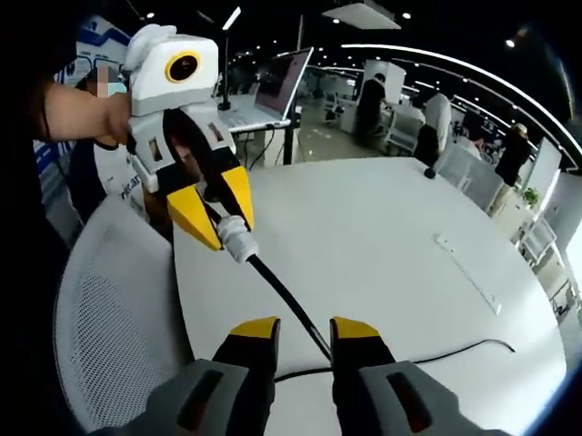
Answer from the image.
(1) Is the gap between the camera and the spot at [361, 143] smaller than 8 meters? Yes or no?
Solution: Yes.
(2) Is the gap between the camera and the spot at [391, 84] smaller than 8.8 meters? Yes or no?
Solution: Yes.
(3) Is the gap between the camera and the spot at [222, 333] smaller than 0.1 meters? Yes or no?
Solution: No.
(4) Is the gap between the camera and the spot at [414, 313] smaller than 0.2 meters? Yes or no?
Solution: No.
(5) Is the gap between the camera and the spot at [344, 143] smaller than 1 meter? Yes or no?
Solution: No.
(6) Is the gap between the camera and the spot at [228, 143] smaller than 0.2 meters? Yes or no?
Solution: Yes.
